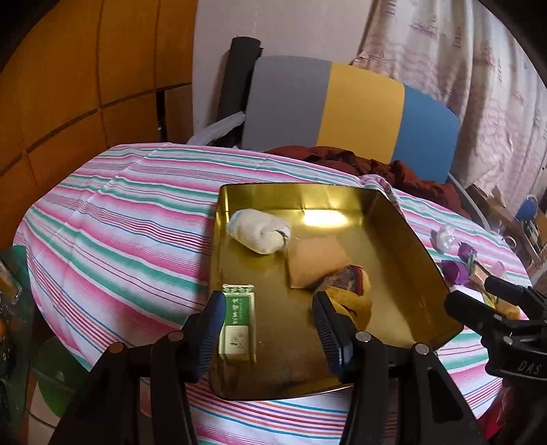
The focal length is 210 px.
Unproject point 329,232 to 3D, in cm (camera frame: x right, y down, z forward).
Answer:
(9.4, -1.0, 31.8)

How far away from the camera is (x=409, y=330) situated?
0.20 metres

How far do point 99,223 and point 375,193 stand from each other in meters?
0.50

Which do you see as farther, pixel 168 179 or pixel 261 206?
pixel 168 179

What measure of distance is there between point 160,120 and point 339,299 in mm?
1268

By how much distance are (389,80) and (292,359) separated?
3.750 ft

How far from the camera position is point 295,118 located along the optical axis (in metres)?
0.88

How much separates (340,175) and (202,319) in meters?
0.48

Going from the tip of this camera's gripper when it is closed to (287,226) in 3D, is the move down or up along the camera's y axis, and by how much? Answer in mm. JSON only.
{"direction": "up", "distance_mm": 51}

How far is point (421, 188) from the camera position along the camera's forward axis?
0.56 meters

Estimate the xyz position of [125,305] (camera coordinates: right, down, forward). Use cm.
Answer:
(-17.0, 7.9, 19.9)

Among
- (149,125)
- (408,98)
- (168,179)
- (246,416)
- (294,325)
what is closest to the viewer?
(246,416)

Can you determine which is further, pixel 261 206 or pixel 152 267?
pixel 261 206

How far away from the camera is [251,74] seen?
0.86 metres

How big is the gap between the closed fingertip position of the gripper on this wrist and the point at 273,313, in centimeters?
9.8

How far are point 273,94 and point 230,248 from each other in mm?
909

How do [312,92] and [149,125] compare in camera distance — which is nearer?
[312,92]

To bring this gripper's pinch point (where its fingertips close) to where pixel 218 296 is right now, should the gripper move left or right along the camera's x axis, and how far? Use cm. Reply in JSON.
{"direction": "left", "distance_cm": 2.7}

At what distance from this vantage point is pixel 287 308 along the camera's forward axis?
0.22m

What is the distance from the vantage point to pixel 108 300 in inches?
7.79

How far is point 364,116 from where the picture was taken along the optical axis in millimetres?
782

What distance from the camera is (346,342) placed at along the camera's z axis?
0.07 metres

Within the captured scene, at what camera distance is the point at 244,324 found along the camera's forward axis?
0.17 m

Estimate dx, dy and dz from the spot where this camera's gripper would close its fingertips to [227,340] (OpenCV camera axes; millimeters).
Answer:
(-34, 50, 29)

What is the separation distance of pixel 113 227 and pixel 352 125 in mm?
985

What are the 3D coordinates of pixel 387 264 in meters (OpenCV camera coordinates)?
(0.179, 0.038, 0.282)

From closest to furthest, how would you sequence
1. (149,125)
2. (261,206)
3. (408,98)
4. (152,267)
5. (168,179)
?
(152,267) < (261,206) < (168,179) < (408,98) < (149,125)
